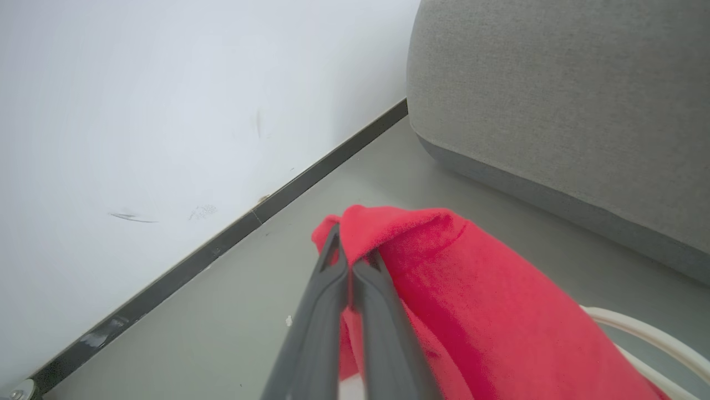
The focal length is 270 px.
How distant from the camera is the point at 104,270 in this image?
435mm

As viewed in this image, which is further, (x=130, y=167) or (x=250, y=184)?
(x=250, y=184)

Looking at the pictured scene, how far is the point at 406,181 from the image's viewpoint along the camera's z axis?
59.1cm

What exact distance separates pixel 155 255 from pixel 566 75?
2.145 feet

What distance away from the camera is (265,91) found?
0.488 meters

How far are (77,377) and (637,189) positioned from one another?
0.864 metres

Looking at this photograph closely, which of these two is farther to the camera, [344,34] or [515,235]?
[344,34]

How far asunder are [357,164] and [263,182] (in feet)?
0.750

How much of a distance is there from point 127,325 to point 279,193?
376 mm

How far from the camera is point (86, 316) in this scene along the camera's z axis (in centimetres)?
44.2

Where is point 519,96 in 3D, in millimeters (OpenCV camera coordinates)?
(195, -114, 314)

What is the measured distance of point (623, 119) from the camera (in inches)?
9.68

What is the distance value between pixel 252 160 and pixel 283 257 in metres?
0.198

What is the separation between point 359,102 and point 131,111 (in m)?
0.436

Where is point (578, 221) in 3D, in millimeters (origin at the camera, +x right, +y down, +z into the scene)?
(310, 39, 366)

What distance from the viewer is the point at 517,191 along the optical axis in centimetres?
41.5

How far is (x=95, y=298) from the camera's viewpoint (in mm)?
441

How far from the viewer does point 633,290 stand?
13.76 inches

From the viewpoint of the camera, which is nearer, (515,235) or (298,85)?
(515,235)

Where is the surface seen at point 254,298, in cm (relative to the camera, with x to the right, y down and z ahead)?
(-17.5, 18.6, 47.7)

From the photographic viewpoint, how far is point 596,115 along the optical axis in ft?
0.859
